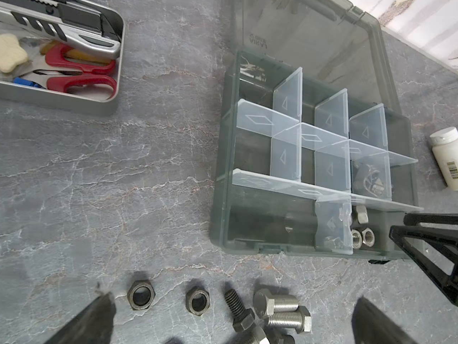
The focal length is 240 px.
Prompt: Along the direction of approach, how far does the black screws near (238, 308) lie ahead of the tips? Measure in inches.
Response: The black screws near (238, 308) is 3.6 in ahead.

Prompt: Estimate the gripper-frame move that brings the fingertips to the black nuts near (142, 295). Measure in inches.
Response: Move 3.1 in left, 3.9 in down and 3.1 in forward.

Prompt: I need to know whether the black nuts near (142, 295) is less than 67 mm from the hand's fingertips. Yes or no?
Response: no

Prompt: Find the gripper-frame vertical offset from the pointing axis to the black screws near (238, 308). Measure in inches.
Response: Move the gripper 5.1 in down.

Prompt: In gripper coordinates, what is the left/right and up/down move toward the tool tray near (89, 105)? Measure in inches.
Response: To center the tool tray near (89, 105) on the tool axis, the gripper moves 4.7 in left and 1.7 in up.

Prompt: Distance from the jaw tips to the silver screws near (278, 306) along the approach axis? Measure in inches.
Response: It's 4.0 in.

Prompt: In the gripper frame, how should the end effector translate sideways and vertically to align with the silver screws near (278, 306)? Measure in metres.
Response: Shift 0.051 m right and 0.145 m down.

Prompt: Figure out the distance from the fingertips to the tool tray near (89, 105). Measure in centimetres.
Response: approx 19.2 cm

